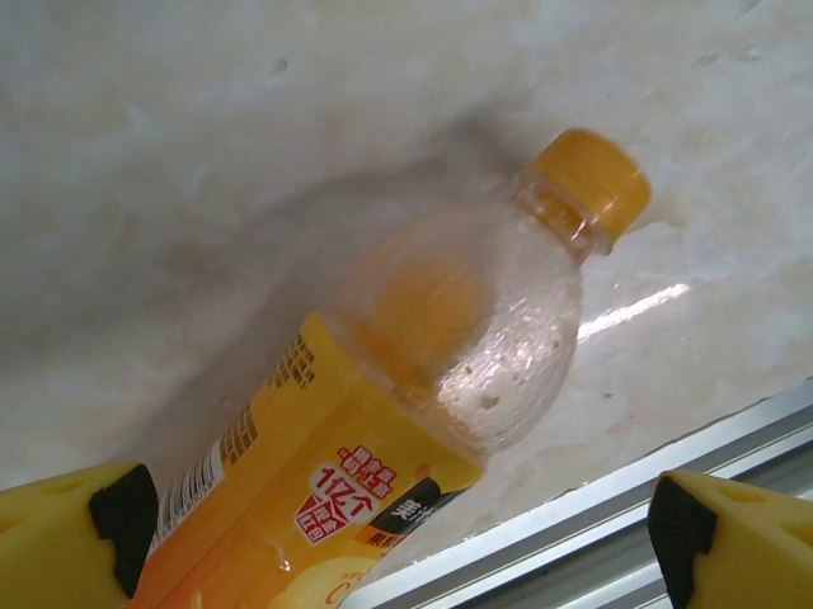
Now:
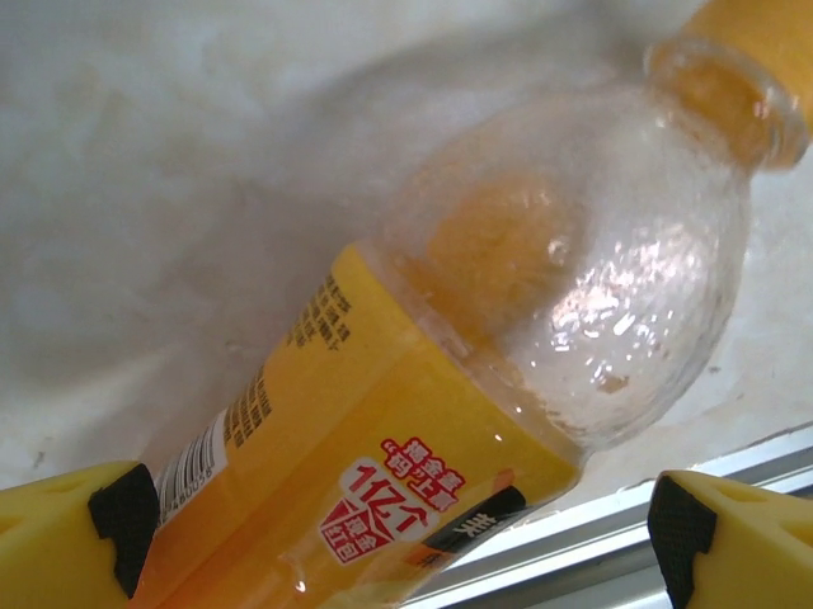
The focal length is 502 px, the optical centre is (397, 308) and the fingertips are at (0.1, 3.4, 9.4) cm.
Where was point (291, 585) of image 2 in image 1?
[274, 564]
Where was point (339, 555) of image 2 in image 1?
[310, 537]
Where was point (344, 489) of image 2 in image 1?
[313, 486]
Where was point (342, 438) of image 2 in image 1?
[310, 449]
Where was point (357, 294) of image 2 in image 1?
[319, 348]
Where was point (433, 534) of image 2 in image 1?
[377, 517]
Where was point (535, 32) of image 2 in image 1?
[440, 158]
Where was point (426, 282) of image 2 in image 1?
[367, 337]
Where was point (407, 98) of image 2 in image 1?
[349, 208]
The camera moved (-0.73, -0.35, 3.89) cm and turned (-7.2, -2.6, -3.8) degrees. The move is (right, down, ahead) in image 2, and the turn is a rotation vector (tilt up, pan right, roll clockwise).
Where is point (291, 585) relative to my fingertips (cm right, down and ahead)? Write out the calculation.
Match in image 1: (274, 564)
Lens distortion: small
Without the rotation = (274, 564) rotated by (7.2, 2.6, 3.8) degrees = (290, 480)
Disparity in y = 480 - 585 = -105 px
Pixels from centre = 480 - 308 = 172 px
Depth = (focal length × move down - pixels from centre × move ahead) / disparity = (502 × (-0.35) - 172 × 3.89) / (-105) = (-175.7 - 669.08) / (-105) = -844.78 / (-105) = 8.0 cm
Right of the camera = (x - centre x) × depth / focal length = (291 - 397) × 8.0 / 502 = -1.7 cm
Down from the camera = (y - centre y) × depth / focal length = (585 - 308) × 8.0 / 502 = 4.4 cm
From the fingertips = (right, down, depth) - fingertips = (-1.7, 4.4, 8.0) - (0.1, 3.4, 9.4) = (-1.8, 1.0, -1.4) cm
Would the fingertips close on that exact spot? yes
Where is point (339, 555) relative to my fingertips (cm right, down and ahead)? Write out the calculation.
Match in image 1: (310, 537)
Lens distortion: small
Without the rotation = (310, 537) rotated by (7.2, 2.6, 3.8) degrees = (325, 458)
Disparity in y = 458 - 555 = -97 px
Pixels from centre = 458 - 308 = 150 px
Depth = (focal length × move down - pixels from centre × move ahead) / disparity = (502 × (-0.35) - 150 × 3.89) / (-97) = (-175.7 - 583.5) / (-97) = -759.2 / (-97) = 7.8 cm
Right of the camera = (x - centre x) × depth / focal length = (339 - 397) × 7.8 / 502 = -0.9 cm
Down from the camera = (y - centre y) × depth / focal length = (555 - 308) × 7.8 / 502 = 3.8 cm
From the fingertips = (right, down, depth) - fingertips = (-0.9, 3.8, 7.8) - (0.1, 3.4, 9.4) = (-1.0, 0.4, -1.6) cm
Would the fingertips close on that exact spot? yes
